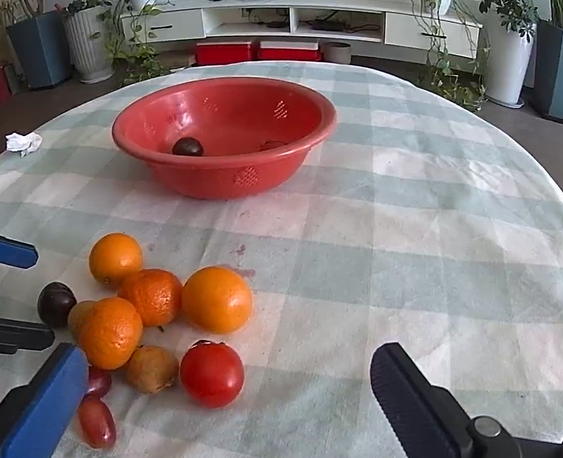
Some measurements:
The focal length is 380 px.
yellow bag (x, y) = not found
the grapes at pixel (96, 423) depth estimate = 150 mm
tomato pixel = (212, 375)
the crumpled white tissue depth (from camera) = 385 mm
